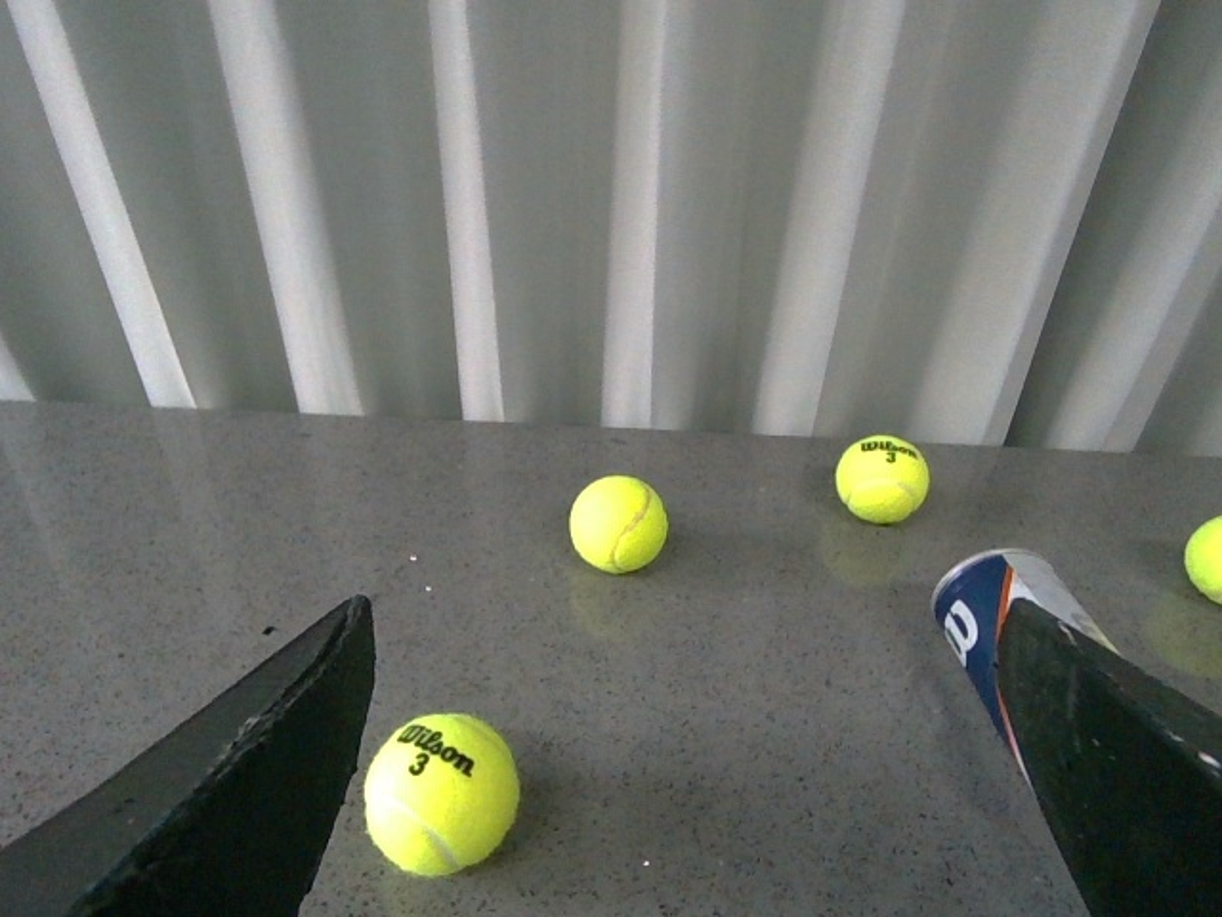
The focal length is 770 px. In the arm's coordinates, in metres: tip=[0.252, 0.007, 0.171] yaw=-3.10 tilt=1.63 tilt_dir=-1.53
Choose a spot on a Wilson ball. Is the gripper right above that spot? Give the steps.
Wilson ball: at (442, 791)
Spot straight below the gripper: below the picture
Gap right in the picture ≈ -0.073 m
Gap up in the picture ≈ 0.141 m
Picture right, in the arm's axes = (cos(yaw), sin(yaw)) = (cos(-3.10), sin(-3.10)) = (-0.999, -0.042)
Picture up, in the arm's axes = (-sin(yaw), cos(yaw)) = (0.042, -0.999)
Move = gap right · picture right + gap up · picture up = -0.073 · (-0.999, -0.042) + 0.141 · (0.042, -0.999) = (0.079, -0.138) m
New position = tip + move = (0.252, 0.007) + (0.079, -0.138) = (0.331, -0.131) m
Distance to move = √(0.079² + (-0.138)²) = 0.159 m
Lined up (within 0.02 m)? 0.159 ≥ 0.02, so no
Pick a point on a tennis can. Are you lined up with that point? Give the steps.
Tennis can: at (978, 616)
Spot straight below the gripper: below the picture
Gap right in the picture ≈ 0.185 m
Gap up in the picture ≈ 0.235 m
Picture right, in the arm's axes = (cos(yaw), sin(yaw)) = (cos(-3.10), sin(-3.10)) = (-0.999, -0.042)
Picture up, in the arm's axes = (-sin(yaw), cos(yaw)) = (0.042, -0.999)
Move = gap right · picture right + gap up · picture up = 0.185 · (-0.999, -0.042) + 0.235 · (0.042, -0.999) = (-0.175, -0.243) m
New position = tip + move = (0.252, 0.007) + (-0.175, -0.243) = (0.077, -0.236) m
Distance to move = √((-0.175)² + (-0.243)²) = 0.299 m
Lined up (within 0.02 m)? 0.299 ≥ 0.02, so no
